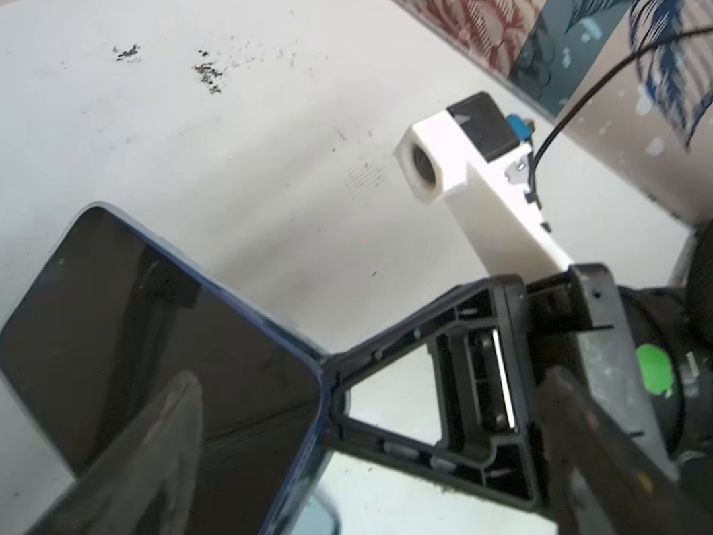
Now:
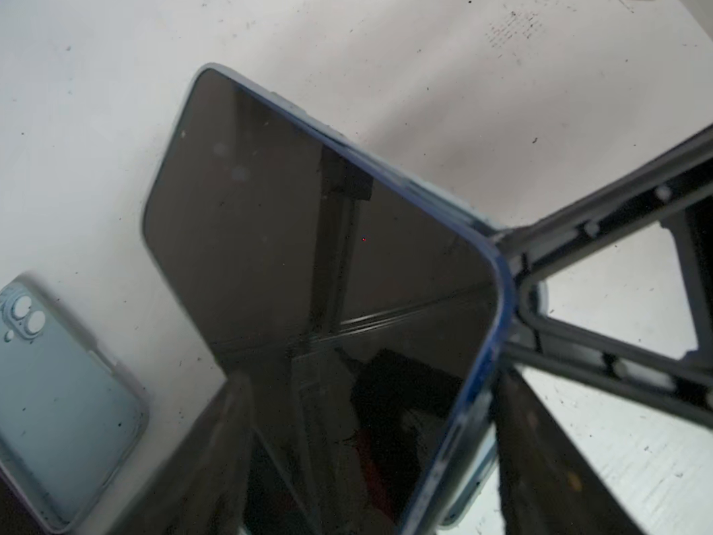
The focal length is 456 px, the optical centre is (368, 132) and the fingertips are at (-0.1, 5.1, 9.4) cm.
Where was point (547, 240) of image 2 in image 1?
[352, 362]
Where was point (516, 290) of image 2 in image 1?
[331, 396]
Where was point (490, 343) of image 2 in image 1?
[311, 433]
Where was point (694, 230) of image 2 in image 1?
[441, 356]
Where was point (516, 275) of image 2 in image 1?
[331, 387]
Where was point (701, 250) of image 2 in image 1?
[443, 369]
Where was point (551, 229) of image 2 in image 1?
[356, 355]
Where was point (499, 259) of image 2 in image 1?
[323, 375]
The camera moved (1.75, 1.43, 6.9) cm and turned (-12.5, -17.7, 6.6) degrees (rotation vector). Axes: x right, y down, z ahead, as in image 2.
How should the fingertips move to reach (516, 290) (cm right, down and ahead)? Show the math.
Same point in image 1: (331, 396)
Lens distortion: small, but non-square pixels can throw off triangulation
Depth by eye ≈ 9.7 cm
Right of the camera ≈ 3.1 cm
Down from the camera ≈ 3.1 cm
Offset = (right, down, depth) − fingertips = (3.1, 3.1, 9.7) − (-0.1, 5.1, 9.4) = (3.2, -2.0, 0.3) cm
Between the fingers? maybe
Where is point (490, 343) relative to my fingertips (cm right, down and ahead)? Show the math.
Same point in image 1: (311, 433)
Lens distortion: small, but non-square pixels can throw off triangulation
Depth by eye ≈ 9.3 cm
Right of the camera ≈ 2.5 cm
Down from the camera ≈ 4.0 cm
Offset = (right, down, depth) − fingertips = (2.5, 4.0, 9.3) − (-0.1, 5.1, 9.4) = (2.6, -1.1, -0.1) cm
Between the fingers? maybe
